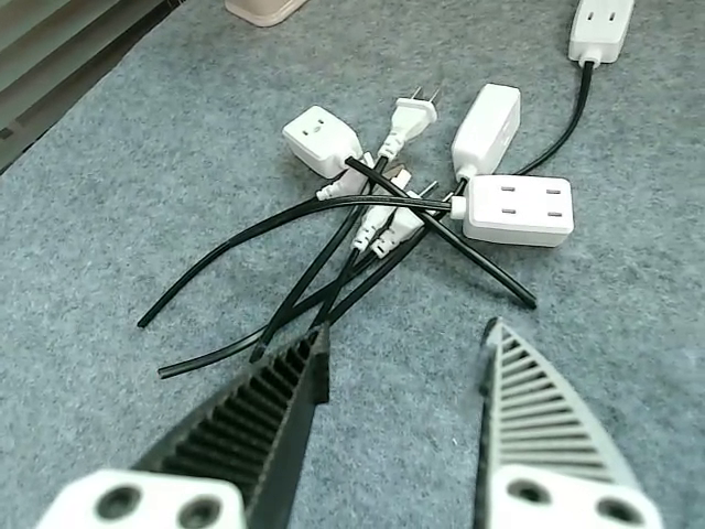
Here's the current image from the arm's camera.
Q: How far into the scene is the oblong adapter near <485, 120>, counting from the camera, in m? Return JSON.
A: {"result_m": 0.284}
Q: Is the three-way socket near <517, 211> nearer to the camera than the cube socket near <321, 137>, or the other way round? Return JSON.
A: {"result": "three-way socket"}
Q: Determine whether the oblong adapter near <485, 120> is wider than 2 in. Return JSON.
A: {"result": false}
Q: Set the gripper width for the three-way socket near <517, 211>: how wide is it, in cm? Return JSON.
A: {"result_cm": 3.6}
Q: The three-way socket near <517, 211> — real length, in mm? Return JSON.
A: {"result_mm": 57}
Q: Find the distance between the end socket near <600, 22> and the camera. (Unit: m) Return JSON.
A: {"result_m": 0.321}
